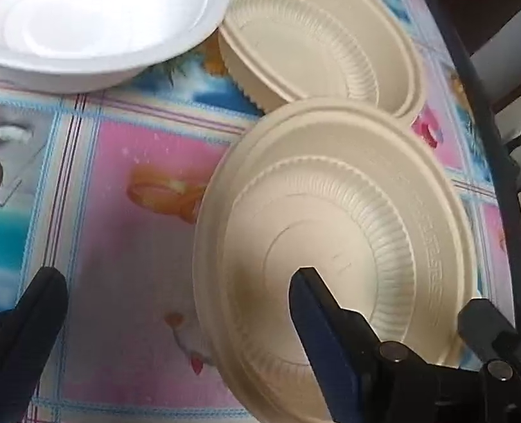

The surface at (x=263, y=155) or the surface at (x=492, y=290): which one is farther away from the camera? The surface at (x=492, y=290) is the farther one.
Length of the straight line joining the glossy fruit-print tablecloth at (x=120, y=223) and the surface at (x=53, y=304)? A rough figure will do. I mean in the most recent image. Around 7cm.
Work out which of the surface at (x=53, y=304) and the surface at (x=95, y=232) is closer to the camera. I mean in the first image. That would be the surface at (x=53, y=304).
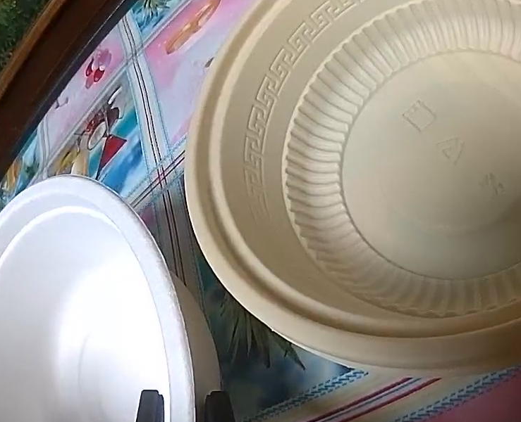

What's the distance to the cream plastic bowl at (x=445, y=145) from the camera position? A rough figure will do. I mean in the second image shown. Around 14cm.
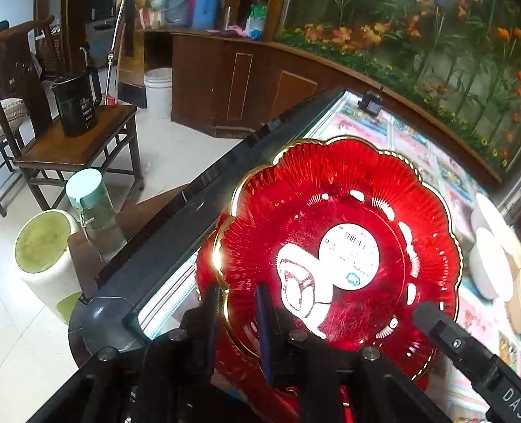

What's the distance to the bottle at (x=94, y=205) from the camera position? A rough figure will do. 30cm.
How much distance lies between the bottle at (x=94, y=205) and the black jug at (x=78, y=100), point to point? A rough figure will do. I get 62cm.
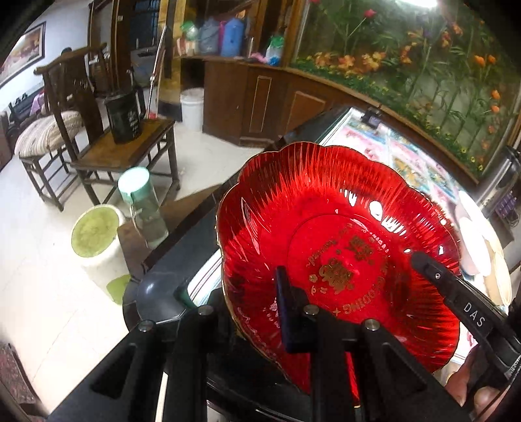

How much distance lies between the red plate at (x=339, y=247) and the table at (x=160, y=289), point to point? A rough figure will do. Roughly 15cm in a straight line.
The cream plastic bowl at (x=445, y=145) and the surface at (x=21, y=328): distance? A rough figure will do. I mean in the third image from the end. 20cm or so.
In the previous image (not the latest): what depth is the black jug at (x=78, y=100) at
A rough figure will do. Depth: 59cm.
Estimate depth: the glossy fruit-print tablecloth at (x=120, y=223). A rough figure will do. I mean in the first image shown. 16cm from the camera.
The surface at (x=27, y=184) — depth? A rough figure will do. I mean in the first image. 15cm, roughly.
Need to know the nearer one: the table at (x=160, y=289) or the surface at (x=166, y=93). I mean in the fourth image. Pretty sure it's the table at (x=160, y=289).
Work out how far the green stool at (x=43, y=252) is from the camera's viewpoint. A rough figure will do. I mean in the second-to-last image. The depth is 47cm.
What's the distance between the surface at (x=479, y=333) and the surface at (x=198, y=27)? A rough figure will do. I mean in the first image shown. The distance is about 17cm.
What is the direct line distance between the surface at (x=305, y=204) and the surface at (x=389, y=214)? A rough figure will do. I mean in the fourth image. Somewhere around 10cm.
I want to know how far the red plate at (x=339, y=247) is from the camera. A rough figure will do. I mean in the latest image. About 16cm.
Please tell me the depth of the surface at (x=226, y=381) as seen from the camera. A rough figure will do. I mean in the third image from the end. The depth is 16cm.
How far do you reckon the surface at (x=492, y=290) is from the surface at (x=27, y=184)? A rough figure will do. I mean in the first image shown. Around 32cm, point to point.
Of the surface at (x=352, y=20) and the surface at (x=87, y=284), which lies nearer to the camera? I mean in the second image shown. Going with the surface at (x=352, y=20).
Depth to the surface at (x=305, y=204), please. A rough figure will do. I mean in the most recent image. The surface at (x=305, y=204) sits about 17cm away.
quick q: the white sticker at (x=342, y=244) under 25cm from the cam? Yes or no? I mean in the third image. yes
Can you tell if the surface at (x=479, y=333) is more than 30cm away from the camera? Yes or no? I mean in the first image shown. no
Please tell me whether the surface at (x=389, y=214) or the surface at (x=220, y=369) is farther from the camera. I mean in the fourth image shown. The surface at (x=389, y=214) is more distant.
